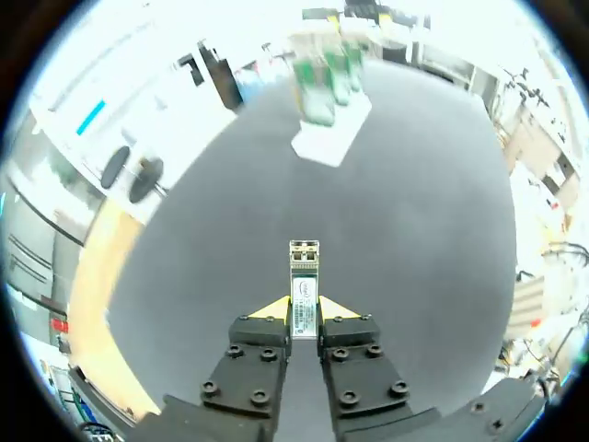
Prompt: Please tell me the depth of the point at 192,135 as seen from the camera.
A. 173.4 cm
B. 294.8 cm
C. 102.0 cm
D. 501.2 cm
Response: C. 102.0 cm

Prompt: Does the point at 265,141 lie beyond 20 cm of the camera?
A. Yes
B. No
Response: A. Yes

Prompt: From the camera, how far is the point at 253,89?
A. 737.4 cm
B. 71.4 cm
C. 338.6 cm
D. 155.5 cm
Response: D. 155.5 cm

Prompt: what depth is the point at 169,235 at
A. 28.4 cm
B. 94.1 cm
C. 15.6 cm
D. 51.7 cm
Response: A. 28.4 cm

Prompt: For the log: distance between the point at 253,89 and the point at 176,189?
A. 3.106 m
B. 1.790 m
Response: B. 1.790 m

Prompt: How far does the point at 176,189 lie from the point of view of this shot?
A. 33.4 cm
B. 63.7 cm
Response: A. 33.4 cm

